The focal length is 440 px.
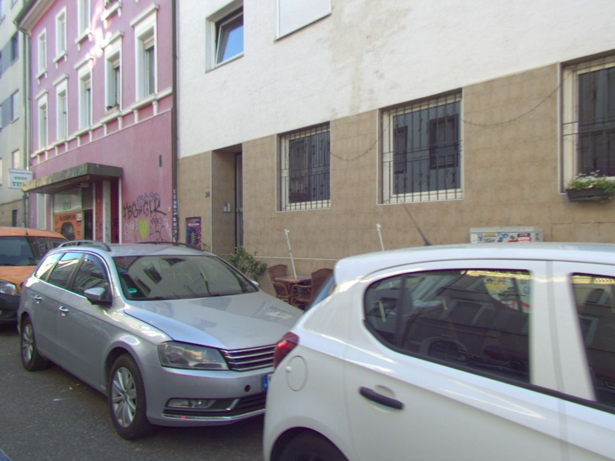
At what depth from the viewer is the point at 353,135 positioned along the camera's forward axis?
7.05 m

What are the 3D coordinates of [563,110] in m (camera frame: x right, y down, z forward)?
(2.96, -1.35, 4.88)

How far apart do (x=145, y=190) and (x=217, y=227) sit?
10.9 ft

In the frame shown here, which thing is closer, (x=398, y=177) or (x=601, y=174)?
(x=601, y=174)

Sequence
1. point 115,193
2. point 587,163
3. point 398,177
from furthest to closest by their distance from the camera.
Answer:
point 115,193, point 398,177, point 587,163

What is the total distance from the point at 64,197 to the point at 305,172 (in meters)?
12.5

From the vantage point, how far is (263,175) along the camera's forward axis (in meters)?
8.72

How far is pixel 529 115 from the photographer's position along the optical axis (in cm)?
507

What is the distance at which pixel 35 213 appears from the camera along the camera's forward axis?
19888 mm

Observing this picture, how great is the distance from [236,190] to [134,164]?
13.5 feet

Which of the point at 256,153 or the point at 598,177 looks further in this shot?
the point at 256,153

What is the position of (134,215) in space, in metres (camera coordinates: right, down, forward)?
(-4.83, -0.42, 12.71)

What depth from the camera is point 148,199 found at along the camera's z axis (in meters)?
12.1

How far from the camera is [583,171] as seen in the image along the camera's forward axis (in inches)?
190

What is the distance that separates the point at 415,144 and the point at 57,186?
13.3m

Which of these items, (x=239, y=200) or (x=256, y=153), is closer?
(x=256, y=153)

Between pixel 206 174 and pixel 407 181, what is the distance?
5.22 m

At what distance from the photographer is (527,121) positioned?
16.7 ft

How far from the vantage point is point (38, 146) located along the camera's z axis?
19.9 m

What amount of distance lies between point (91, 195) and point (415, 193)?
12525 mm

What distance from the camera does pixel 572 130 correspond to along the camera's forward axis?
4.88m

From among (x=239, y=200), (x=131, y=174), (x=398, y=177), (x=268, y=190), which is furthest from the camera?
(x=131, y=174)

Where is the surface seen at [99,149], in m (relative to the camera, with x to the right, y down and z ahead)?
(-6.64, -2.51, 14.63)
